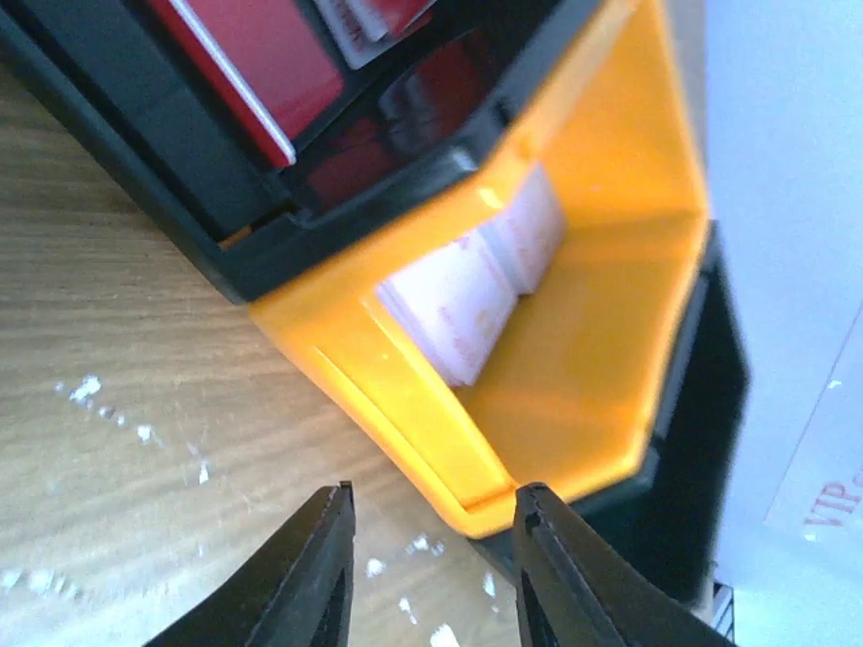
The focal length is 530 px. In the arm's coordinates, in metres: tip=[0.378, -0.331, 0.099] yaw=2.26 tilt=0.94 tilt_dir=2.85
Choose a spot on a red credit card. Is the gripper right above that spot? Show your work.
Red credit card: pixel (264, 61)
Spot straight below the gripper: (214, 455)
Offset right in the image ≈ 0.012 m
Offset up in the image ≈ 0.116 m
Image right, in the arm's axes = (cos(yaw), sin(yaw)) = (cos(2.26), sin(2.26)) = (-0.636, 0.772)
Image up, in the arm's axes = (-sin(yaw), cos(yaw)) = (-0.772, -0.636)
Move = offset right · image right + offset up · image up = 0.012 · (-0.636, 0.772) + 0.116 · (-0.772, -0.636) = (-0.097, -0.065) m
New position = tip + move = (0.378, -0.331) + (-0.097, -0.065) = (0.281, -0.396) m
Distance to move = √((-0.097)² + (-0.065)²) = 0.117 m
Lined up (within 0.02 m)? 0.117 ≥ 0.02, so no
